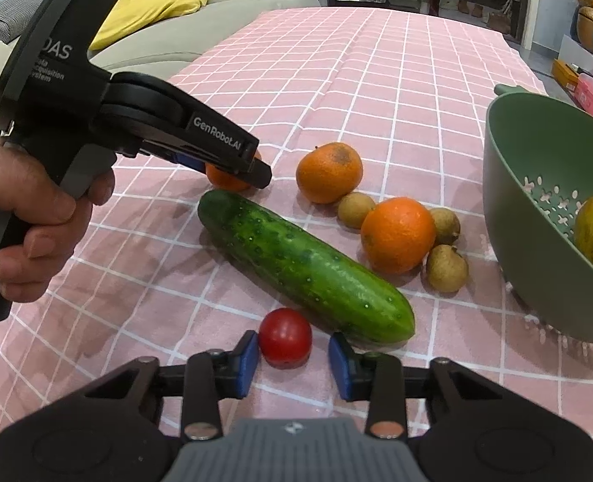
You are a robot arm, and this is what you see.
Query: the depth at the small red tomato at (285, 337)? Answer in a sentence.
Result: The depth of the small red tomato at (285, 337) is 150 mm.
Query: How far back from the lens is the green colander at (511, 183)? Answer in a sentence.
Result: The z-distance from the camera to the green colander at (511, 183) is 124 mm.
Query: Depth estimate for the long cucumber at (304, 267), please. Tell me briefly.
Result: The long cucumber at (304, 267) sits 158 mm from the camera.
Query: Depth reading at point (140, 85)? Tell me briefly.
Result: By my estimate, point (140, 85) is 107 mm from the camera.
